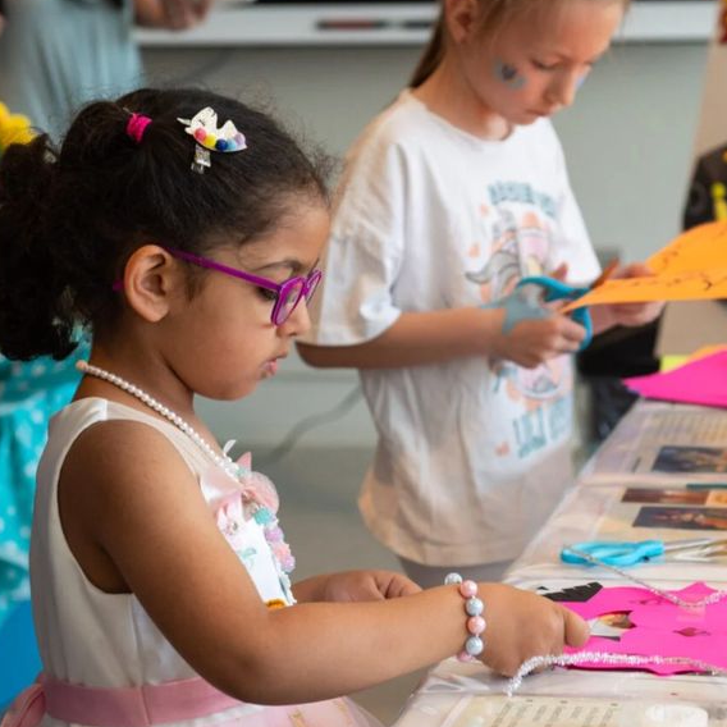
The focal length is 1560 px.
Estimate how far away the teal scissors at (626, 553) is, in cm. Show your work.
Opposite edges: (559, 551), (713, 548)
Real size across the line of sight ≈ 12.7 cm
Size in pixels = √((713 - 559)² + (551 - 548)²) = 154 px
Depth = focal length · real size / size in pixels = 1560 · 12.7 / 154 = 128.6 cm
